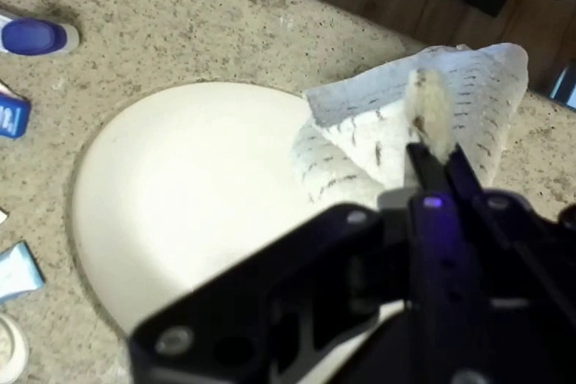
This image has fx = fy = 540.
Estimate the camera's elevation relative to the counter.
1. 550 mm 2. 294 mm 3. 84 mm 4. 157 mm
1
